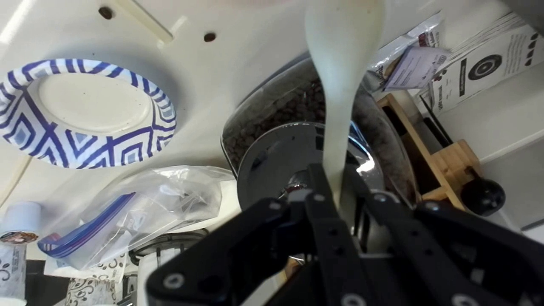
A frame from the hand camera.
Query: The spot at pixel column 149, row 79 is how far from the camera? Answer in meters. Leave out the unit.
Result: 0.316
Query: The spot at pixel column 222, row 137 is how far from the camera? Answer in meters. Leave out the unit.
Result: 0.326
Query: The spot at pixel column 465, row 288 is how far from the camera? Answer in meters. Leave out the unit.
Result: 0.073
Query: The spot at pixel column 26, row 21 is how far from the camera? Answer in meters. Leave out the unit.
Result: 0.243
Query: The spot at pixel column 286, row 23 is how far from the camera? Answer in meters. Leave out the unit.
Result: 0.304
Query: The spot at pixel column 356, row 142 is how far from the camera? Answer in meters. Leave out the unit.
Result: 0.244
